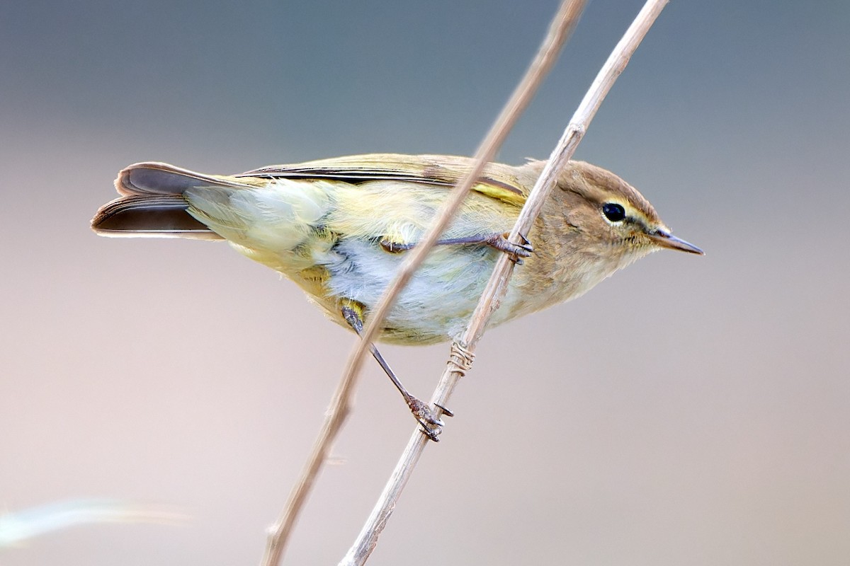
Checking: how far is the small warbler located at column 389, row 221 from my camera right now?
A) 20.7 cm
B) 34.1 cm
A

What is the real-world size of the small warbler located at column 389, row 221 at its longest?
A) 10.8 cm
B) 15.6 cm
A

